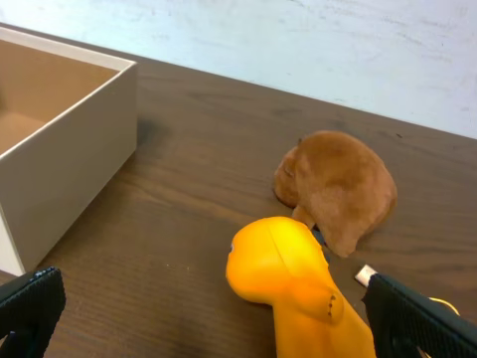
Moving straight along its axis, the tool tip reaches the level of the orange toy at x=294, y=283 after 3.0 in.
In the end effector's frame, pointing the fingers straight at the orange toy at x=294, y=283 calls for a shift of 1.9 in to the right and 2.6 in down.
